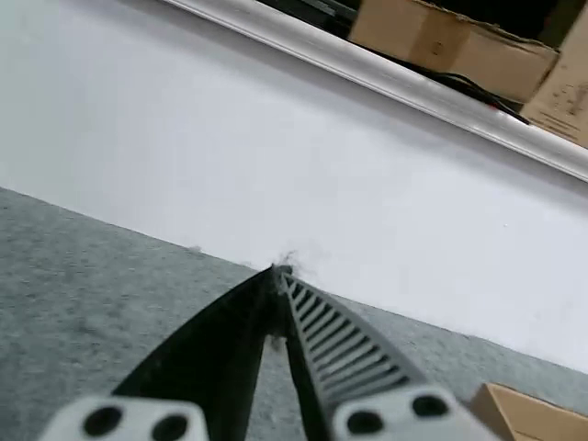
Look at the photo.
depth check: the surface at (204,337) beyond the surface at (193,254)? Write 1 for yes and 0 for no.

0

Quick sanity check: the surface at (47,225) more than 80 centimetres out from the camera? Write 1 for yes and 0 for no.

0

I'd like to know how much farther the surface at (480,339) is than the surface at (147,175) from where the camera is.

11.0 centimetres.

